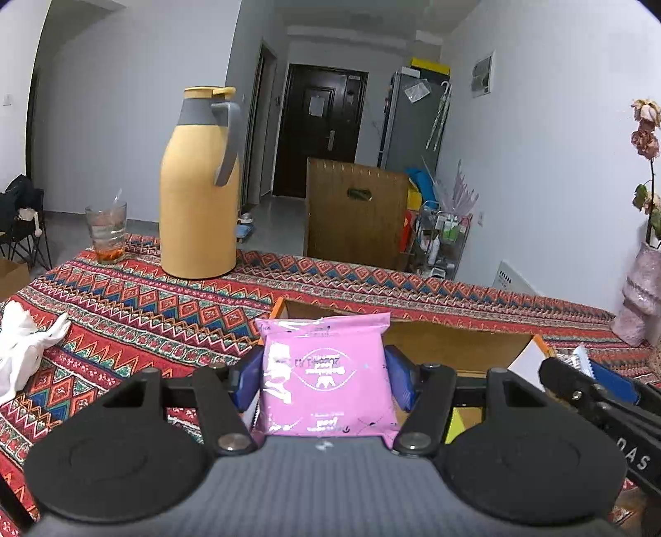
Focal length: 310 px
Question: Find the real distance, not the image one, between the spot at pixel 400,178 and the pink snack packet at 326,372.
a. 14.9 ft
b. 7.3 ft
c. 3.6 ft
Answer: c

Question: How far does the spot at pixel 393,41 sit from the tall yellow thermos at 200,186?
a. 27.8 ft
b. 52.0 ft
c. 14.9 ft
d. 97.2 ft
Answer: c

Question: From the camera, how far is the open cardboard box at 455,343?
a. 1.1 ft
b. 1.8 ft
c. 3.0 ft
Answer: a

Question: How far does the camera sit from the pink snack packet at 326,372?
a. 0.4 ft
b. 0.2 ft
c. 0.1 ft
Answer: a

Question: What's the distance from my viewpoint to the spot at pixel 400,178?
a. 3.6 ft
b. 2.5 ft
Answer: a

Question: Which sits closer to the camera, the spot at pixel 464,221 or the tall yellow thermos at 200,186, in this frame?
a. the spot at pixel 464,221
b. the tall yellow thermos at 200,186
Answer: b

